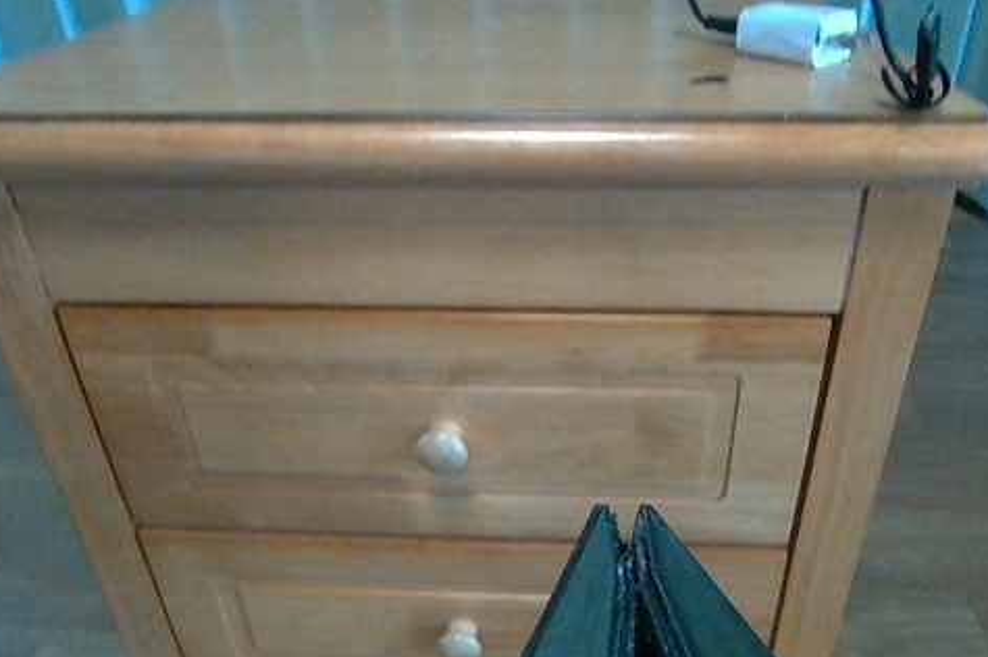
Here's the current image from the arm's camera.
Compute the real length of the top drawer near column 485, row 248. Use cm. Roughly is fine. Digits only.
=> 37
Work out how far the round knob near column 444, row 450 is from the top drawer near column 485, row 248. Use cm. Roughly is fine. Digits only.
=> 10
